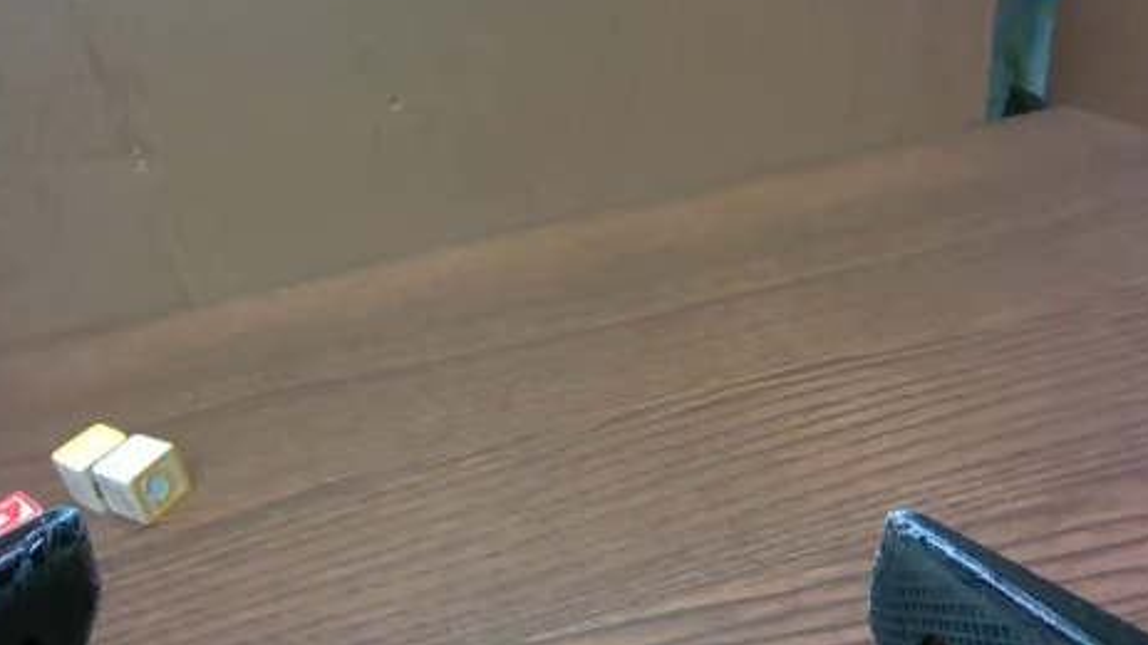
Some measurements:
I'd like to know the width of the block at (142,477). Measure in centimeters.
4.2cm or so.

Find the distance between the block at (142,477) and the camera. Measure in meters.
Somewhere near 0.396m.

